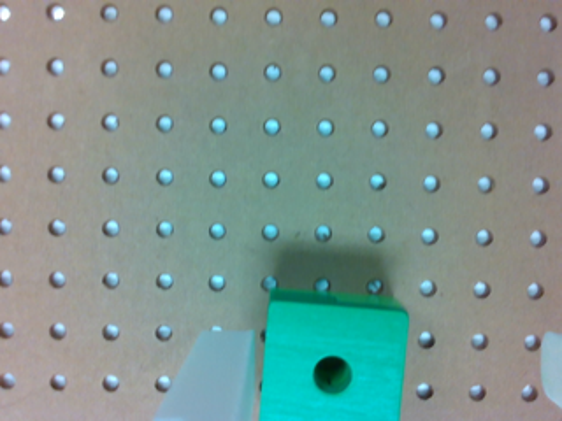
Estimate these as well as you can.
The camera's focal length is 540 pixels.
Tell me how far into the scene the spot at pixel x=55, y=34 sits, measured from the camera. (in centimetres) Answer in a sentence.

In camera coordinates, the spot at pixel x=55, y=34 has a depth of 25 cm.

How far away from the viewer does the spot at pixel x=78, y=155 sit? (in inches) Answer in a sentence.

The spot at pixel x=78, y=155 is at a depth of 10 in.

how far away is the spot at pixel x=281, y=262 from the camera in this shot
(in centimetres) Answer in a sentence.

The spot at pixel x=281, y=262 is at a depth of 26 cm.

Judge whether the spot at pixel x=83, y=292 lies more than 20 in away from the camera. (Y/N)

N

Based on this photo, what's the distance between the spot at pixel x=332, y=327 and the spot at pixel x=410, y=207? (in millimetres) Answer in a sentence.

A straight line from the spot at pixel x=332, y=327 to the spot at pixel x=410, y=207 would be 69 mm long.

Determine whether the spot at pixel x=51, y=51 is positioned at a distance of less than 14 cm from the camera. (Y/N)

N

